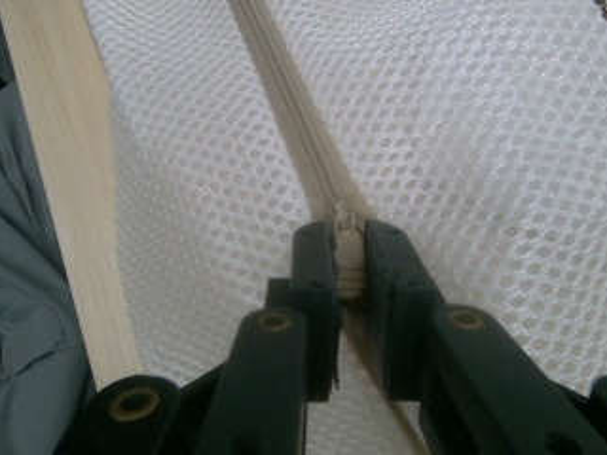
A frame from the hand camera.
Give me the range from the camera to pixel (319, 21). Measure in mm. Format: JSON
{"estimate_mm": 155}
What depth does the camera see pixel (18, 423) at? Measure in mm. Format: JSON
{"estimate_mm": 198}
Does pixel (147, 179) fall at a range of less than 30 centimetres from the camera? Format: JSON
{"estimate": true}
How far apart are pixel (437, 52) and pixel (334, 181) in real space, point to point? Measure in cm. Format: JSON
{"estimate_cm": 6.6}
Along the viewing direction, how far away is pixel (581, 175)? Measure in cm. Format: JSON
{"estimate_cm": 12.2}
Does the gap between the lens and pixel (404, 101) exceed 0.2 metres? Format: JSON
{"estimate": false}
